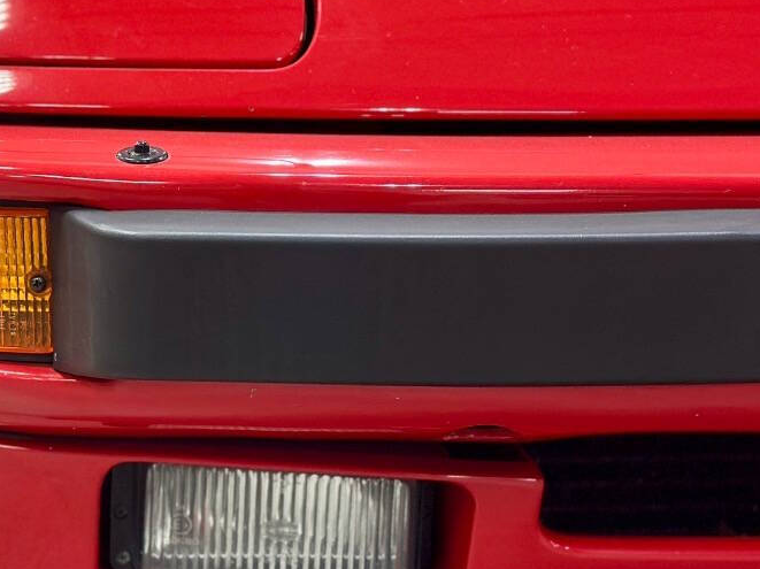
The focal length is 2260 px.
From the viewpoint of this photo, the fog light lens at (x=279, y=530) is 1.32 m away.
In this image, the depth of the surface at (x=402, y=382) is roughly 1.24 m.
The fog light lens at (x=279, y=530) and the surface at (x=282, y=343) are 0.14 m apart.
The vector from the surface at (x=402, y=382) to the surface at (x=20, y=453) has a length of 0.22 m.
